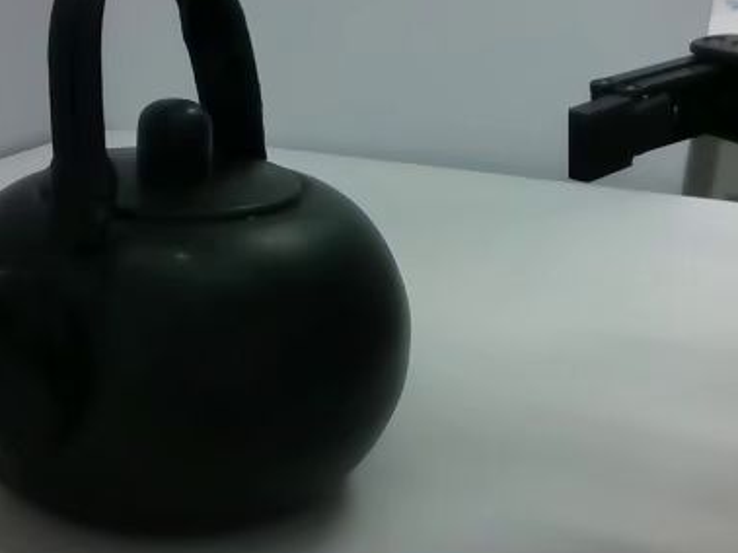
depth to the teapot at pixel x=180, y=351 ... 0.274 m
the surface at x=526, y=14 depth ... 0.728 m
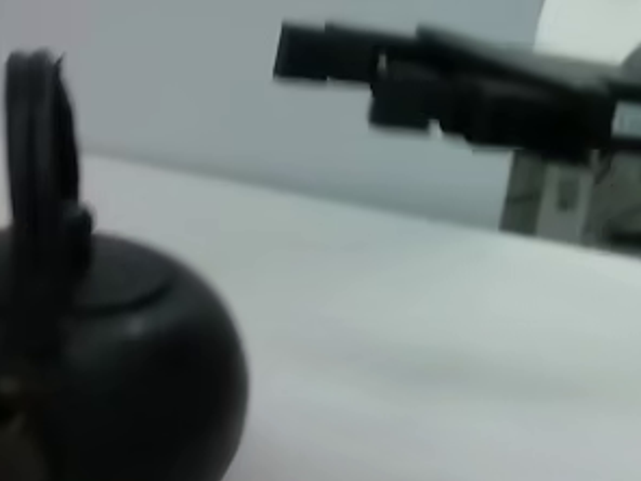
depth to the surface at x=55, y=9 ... 0.853 m
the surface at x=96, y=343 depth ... 0.393 m
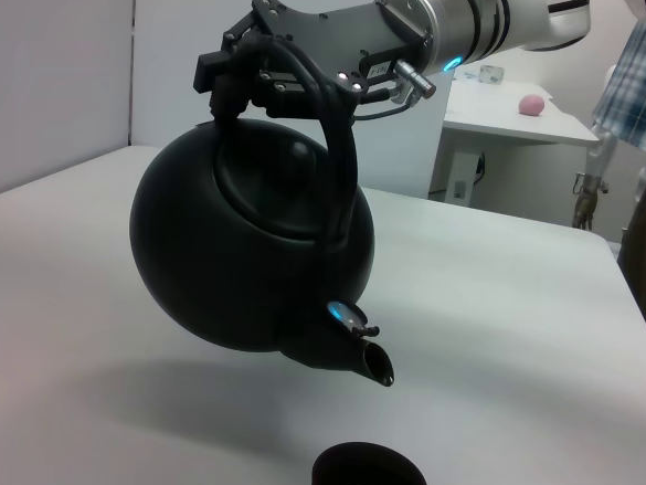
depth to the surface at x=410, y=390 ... 0.422 m
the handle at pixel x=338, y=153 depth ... 0.305 m
